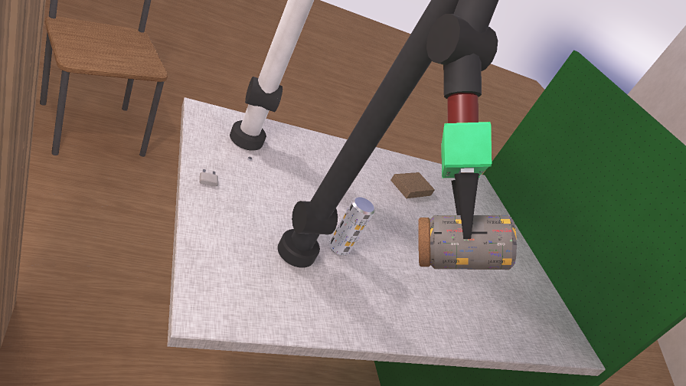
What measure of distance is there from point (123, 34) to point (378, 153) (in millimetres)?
1541

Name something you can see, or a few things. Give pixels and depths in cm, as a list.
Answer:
- can (351, 226): 109.6 cm
- box (412, 184): 146.6 cm
- jar (467, 253): 65.2 cm
- charger (208, 178): 113.7 cm

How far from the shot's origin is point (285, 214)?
3.857 feet

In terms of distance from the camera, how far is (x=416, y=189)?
4.775ft

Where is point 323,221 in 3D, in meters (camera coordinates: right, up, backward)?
(-0.038, -0.056, -1.012)

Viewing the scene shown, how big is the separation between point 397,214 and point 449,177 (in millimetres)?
622

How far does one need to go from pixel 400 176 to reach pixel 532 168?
42.6cm

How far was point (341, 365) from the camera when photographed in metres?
2.103

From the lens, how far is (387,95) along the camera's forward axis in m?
0.825

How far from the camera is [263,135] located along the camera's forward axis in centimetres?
131.8

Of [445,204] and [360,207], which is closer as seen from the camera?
[360,207]

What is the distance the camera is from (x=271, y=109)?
1251mm

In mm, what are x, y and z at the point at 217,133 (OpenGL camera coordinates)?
(-313, 148, -1305)

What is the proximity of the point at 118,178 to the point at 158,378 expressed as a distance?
1.009 metres

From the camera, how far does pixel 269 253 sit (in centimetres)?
106.3

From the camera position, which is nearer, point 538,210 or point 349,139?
point 349,139

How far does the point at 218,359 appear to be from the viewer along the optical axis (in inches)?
74.59

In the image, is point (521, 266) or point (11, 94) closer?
point (11, 94)
